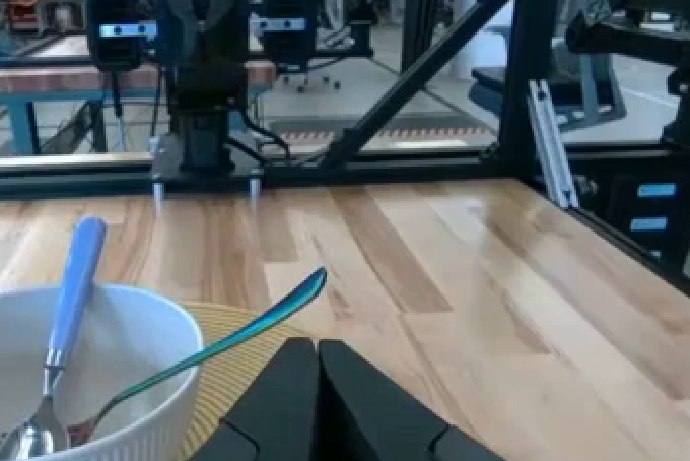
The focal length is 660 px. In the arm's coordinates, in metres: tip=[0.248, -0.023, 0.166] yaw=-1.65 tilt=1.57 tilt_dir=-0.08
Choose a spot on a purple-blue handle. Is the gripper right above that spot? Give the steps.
Purple-blue handle: pixel (90, 232)
Going straight down, the gripper lands: below the image
Gap right in the image ~ -0.113 m
Gap up in the image ~ 0.265 m
Image right, in the arm's axes = (cos(yaw), sin(yaw)) = (cos(-1.65), sin(-1.65)) = (-0.079, -0.997)
Image up, in the arm's axes = (-sin(yaw), cos(yaw)) = (0.997, -0.079)
Move = gap right * image right + gap up * image up = -0.113 * (-0.079, -0.997) + 0.265 * (0.997, -0.079) = (0.273, 0.092) m
New position = tip + move = (0.248, -0.023) + (0.273, 0.092) = (0.521, 0.069) m
Distance to move = sqrt(0.273**2 + 0.092**2) = 0.288 m
Lined up (within 0.02 m)? 0.288 >= 0.02, so no
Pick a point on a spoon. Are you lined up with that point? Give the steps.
Spoon: pixel (41, 437)
Going straight down, the gripper lands: below the image
Gap right in the image ~ -0.125 m
Gap up in the image ~ 0.181 m
Image right, in the arm's axes = (cos(yaw), sin(yaw)) = (cos(-1.65), sin(-1.65)) = (-0.079, -0.997)
Image up, in the arm's axes = (-sin(yaw), cos(yaw)) = (0.997, -0.079)
Move = gap right * image right + gap up * image up = -0.125 * (-0.079, -0.997) + 0.181 * (0.997, -0.079) = (0.190, 0.110) m
New position = tip + move = (0.248, -0.023) + (0.190, 0.110) = (0.438, 0.087) m
Distance to move = sqrt(0.190**2 + 0.110**2) = 0.220 m
Lined up (within 0.02 m)? 0.220 >= 0.02, so no
